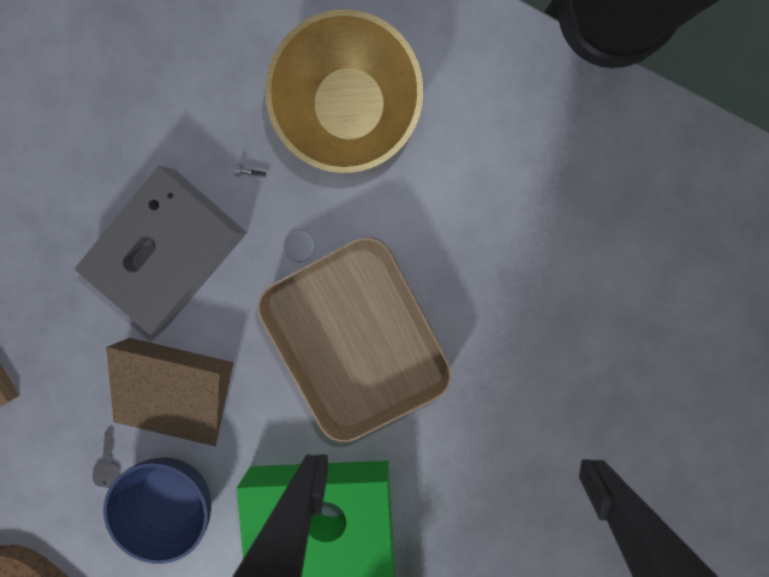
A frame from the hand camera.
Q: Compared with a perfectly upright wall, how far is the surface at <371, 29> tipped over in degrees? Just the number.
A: 25
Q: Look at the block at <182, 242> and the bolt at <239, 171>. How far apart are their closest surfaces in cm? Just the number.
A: 3.0
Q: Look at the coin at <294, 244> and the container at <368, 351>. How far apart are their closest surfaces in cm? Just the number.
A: 0.5
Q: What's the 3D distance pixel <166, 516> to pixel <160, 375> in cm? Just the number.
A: 13.5
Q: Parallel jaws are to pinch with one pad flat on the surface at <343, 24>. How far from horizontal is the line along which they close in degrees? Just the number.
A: 25
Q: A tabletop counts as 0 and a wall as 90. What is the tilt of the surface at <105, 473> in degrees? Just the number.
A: 0
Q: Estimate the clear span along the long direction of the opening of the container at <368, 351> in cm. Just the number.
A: 13.5
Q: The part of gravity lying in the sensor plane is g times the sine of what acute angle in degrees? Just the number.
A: 7
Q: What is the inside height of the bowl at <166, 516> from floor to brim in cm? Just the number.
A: 3.6
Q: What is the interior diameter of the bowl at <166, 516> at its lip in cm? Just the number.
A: 7.9
